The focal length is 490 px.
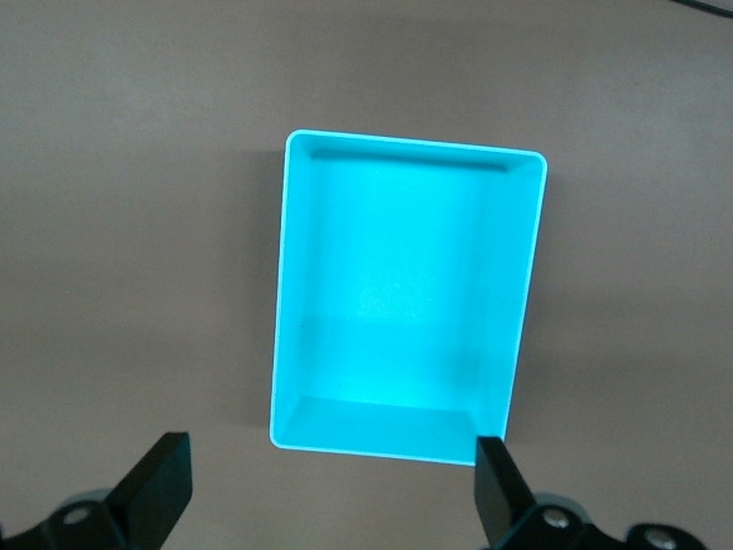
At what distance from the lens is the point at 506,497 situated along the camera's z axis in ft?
0.38

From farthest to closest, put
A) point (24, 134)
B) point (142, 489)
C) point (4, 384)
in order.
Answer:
point (4, 384) → point (24, 134) → point (142, 489)

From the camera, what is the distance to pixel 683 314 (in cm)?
56.1

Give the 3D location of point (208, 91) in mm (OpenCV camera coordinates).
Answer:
(-173, -202, 530)

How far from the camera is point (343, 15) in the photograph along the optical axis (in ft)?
1.68

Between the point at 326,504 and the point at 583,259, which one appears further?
the point at 326,504

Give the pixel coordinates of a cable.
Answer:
(684, 0)

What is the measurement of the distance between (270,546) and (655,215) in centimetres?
62.8

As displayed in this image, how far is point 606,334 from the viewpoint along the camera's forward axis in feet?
1.86

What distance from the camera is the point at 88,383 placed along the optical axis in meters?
0.60

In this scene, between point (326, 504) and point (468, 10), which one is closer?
point (468, 10)

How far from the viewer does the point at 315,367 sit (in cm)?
58.5

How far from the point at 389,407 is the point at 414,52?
0.41 meters

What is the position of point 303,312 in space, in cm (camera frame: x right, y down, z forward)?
(-7.4, 4.3, 56.9)

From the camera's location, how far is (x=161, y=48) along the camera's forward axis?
523 millimetres

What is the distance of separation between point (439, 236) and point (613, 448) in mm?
343

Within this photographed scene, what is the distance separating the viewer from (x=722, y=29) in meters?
0.50

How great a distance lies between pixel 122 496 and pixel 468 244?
478 millimetres
